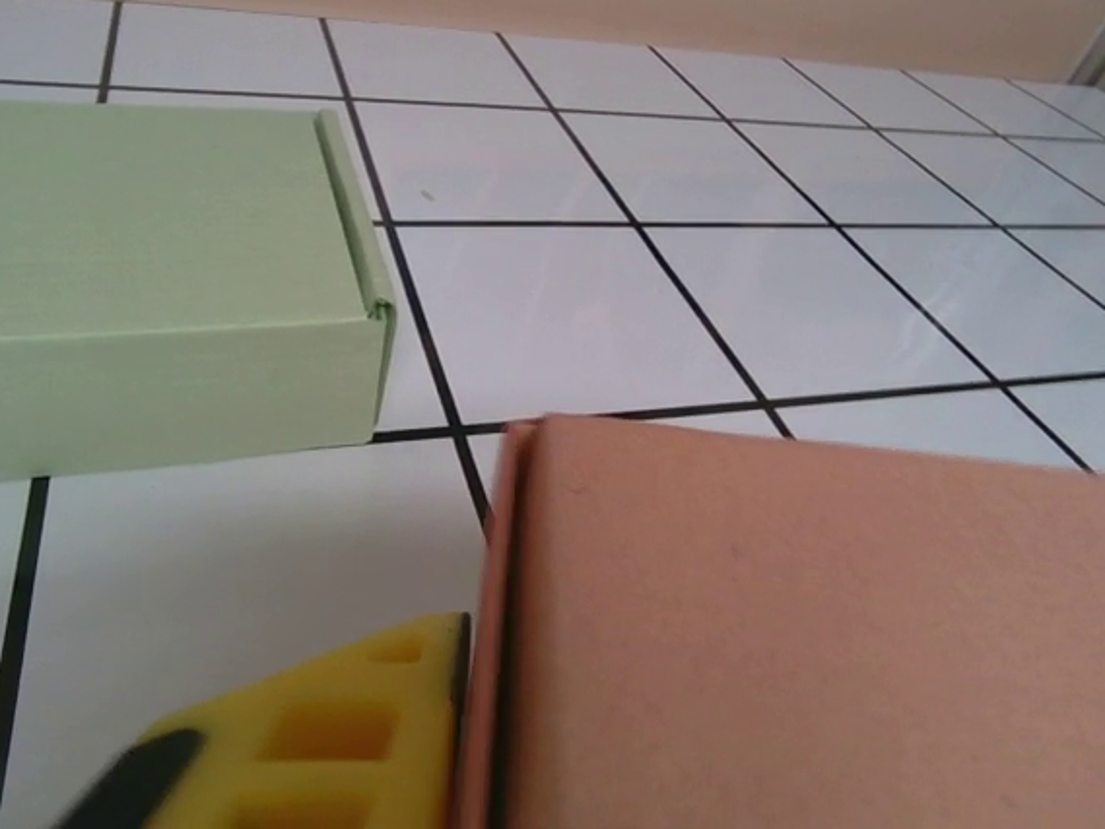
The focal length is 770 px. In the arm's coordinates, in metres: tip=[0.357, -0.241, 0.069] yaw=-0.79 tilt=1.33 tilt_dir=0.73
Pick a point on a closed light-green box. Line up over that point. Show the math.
Closed light-green box: pixel (96, 305)
Going straight down, the gripper lands at: (491, 647)
Offset right in the picture ≈ -0.079 m
Offset up in the picture ≈ 0.080 m
Picture right, in the arm's axes = (cos(yaw), sin(yaw)) = (cos(-0.79), sin(-0.79)) = (0.704, -0.710)
Picture up, in the arm's axes = (-sin(yaw), cos(yaw)) = (0.710, 0.704)
Move = offset right * picture right + offset up * picture up = -0.079 * (0.704, -0.710) + 0.080 * (0.710, 0.704) = (0.001, 0.112) m
New position = tip + move = (0.357, -0.241) + (0.001, 0.112) = (0.358, -0.129) m
Distance to move = sqrt(0.001^2 + 0.112^2) = 0.112 m
Already lined up (within 0.02 m)? 0.112 >= 0.02, so no
